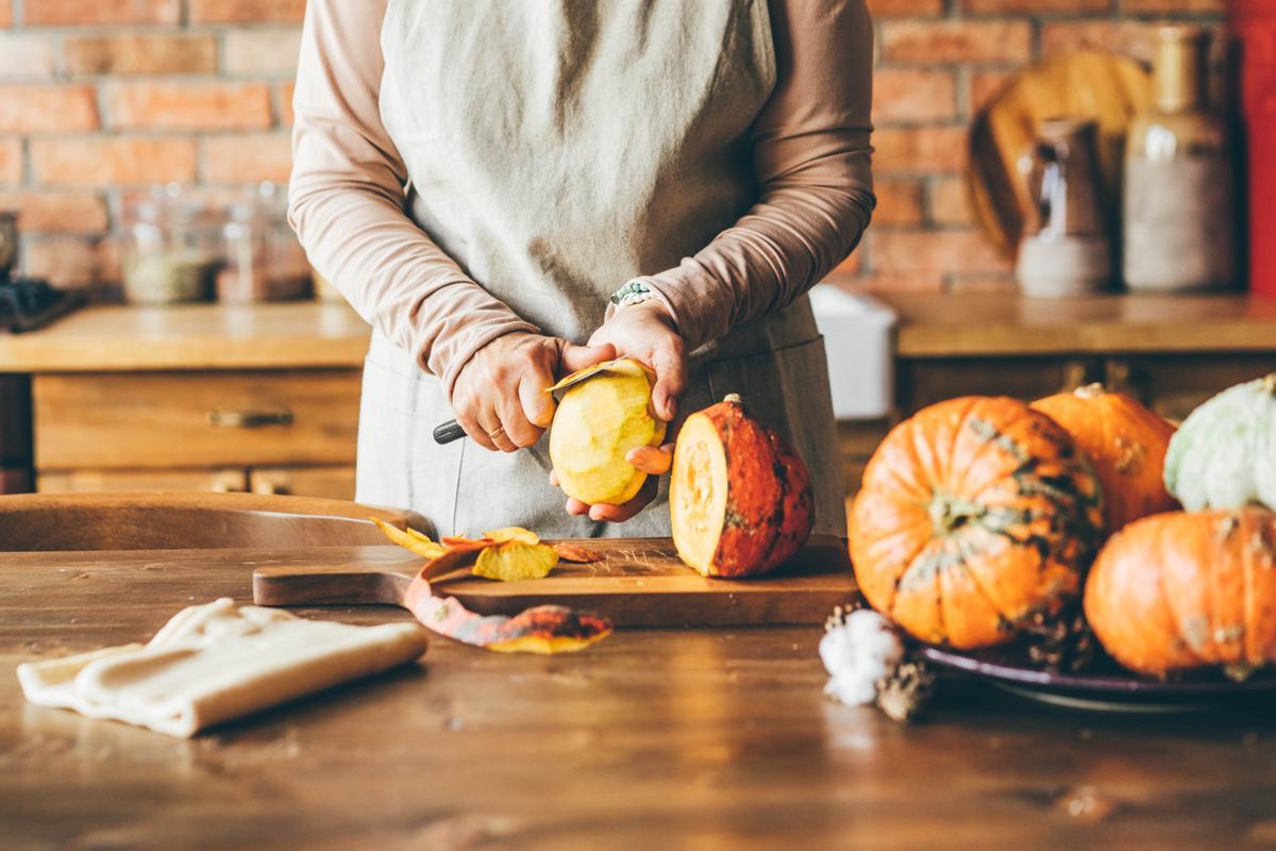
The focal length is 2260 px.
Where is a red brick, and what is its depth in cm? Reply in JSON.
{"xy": [189, 106], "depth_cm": 319.5}
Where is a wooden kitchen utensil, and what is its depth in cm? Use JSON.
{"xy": [600, 586], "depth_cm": 152.5}
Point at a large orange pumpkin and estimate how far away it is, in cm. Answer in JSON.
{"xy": [974, 522], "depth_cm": 135.5}
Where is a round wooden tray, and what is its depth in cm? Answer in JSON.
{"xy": [1020, 122], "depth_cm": 320.5}
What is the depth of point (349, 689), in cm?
138.6
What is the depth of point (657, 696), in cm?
137.0
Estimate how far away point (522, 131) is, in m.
1.921
